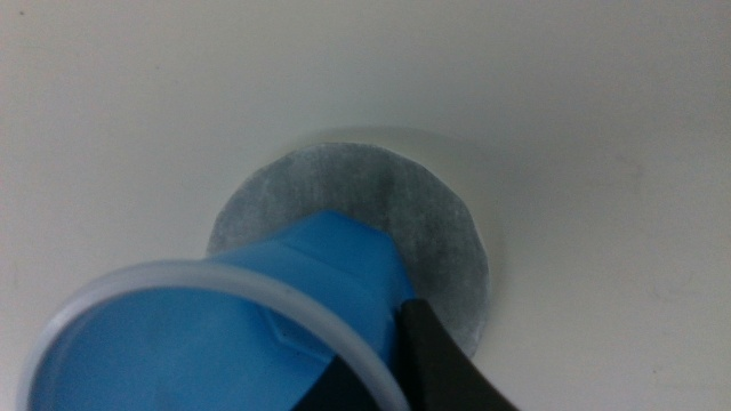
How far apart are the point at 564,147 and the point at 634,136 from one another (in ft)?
0.065

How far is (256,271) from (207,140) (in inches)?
1.83

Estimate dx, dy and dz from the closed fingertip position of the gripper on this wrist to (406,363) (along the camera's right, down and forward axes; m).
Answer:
(0.002, -0.002, -0.021)

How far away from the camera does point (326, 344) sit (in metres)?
0.159

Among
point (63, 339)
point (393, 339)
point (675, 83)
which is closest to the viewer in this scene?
point (393, 339)

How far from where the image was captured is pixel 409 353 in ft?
0.314

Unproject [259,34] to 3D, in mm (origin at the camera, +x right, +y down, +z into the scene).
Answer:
(-31, -55, 163)

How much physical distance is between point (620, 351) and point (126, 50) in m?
0.181

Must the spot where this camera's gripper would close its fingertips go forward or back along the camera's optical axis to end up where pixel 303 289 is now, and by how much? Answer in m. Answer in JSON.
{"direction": "forward", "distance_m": 0.021}

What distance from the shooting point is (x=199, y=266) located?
0.165 m

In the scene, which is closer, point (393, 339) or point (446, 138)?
point (393, 339)

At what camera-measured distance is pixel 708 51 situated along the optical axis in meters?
0.148

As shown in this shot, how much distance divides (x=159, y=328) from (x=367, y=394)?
10.5 centimetres

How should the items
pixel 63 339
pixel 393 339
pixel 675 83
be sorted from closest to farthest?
pixel 393 339, pixel 675 83, pixel 63 339

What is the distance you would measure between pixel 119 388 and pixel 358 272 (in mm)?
82

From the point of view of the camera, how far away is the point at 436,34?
0.156 m

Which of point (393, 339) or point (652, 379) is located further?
point (652, 379)

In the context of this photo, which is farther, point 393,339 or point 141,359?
point 141,359

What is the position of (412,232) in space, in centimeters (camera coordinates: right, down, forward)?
(1.7, 0.7, 15.8)

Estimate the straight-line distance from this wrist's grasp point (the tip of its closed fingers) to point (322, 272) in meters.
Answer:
0.034

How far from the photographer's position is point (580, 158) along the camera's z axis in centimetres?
15.4

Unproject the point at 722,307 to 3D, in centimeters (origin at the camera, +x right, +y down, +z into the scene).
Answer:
(10.7, 2.9, 15.2)

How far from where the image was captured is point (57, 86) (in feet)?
0.564

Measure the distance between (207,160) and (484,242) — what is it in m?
0.092

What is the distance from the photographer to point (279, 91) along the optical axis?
16.3 centimetres

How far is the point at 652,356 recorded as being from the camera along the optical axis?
15.6 centimetres

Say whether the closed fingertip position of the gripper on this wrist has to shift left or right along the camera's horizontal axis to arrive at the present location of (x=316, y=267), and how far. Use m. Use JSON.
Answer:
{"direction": "left", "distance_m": 0.019}
